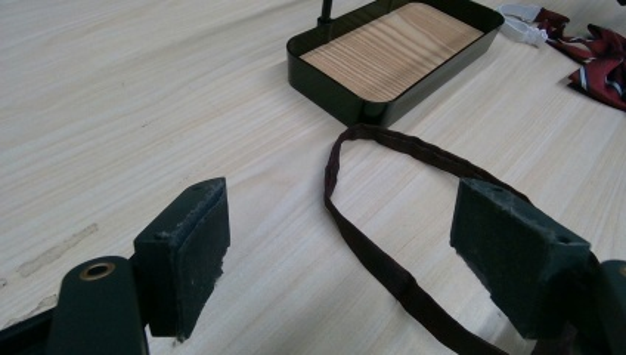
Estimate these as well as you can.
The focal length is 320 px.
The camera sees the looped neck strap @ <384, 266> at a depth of 17 centimeters.
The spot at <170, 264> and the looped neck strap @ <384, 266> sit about 13 centimeters from each other.
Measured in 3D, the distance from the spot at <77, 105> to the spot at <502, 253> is 27 centimeters.
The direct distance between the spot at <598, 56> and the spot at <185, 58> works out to 40 centimeters.
